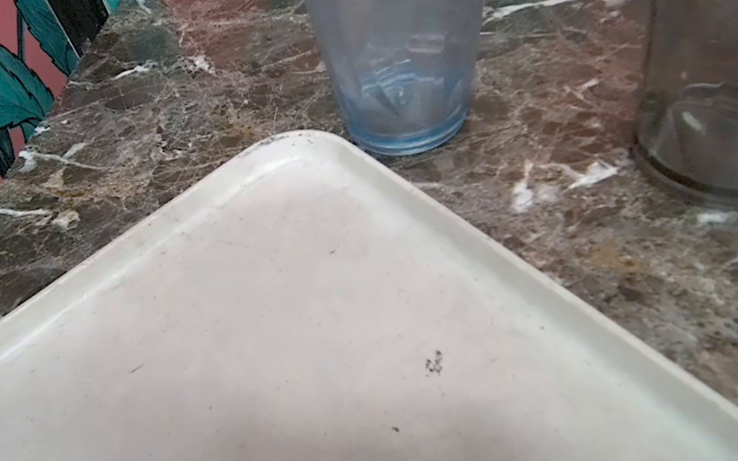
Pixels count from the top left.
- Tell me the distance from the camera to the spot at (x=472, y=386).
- 181 millimeters
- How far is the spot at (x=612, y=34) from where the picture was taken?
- 290 millimeters
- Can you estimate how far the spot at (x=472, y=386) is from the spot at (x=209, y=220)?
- 134 millimeters
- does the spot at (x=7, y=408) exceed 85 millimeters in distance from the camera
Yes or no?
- yes
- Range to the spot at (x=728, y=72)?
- 178 millimeters
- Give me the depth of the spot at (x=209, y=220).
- 241 millimeters
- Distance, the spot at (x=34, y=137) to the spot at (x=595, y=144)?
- 309 millimeters
